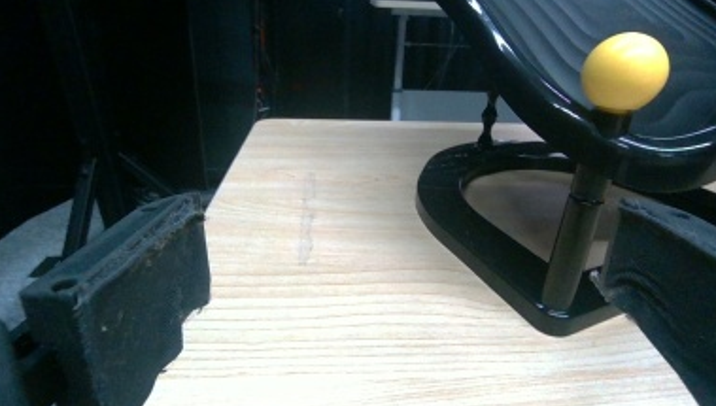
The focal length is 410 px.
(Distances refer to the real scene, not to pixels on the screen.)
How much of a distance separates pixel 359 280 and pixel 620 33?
0.792 ft

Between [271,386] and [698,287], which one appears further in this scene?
[271,386]

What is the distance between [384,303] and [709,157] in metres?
0.169

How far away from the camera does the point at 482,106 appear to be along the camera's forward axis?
6.095ft

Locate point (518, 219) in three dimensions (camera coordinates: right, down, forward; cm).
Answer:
(13.0, 1.4, 32.9)

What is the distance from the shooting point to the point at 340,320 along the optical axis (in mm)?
224

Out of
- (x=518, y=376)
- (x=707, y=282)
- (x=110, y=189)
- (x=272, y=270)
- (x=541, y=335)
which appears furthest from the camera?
(x=110, y=189)

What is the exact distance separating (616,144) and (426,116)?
1721mm

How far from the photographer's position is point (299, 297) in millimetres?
240

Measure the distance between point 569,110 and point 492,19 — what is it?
7.5cm

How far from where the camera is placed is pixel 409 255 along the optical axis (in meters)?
0.281

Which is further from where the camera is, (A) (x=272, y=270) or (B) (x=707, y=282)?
(A) (x=272, y=270)

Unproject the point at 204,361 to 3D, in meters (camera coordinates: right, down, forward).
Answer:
(-0.073, 0.075, 0.197)

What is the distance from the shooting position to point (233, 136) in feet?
4.744

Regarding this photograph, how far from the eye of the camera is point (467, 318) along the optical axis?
228 mm

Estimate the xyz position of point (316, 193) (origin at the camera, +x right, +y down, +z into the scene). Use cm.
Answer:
(-3.6, -0.8, 36.1)

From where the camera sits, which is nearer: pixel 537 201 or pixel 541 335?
pixel 541 335

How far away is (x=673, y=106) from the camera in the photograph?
217mm

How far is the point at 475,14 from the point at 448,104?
1.674 m

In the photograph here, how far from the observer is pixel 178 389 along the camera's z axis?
0.600 ft

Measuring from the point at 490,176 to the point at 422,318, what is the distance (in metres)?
0.223

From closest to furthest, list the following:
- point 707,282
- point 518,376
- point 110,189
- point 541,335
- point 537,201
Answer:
point 707,282
point 518,376
point 541,335
point 537,201
point 110,189

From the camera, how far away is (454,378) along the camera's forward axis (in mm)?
192
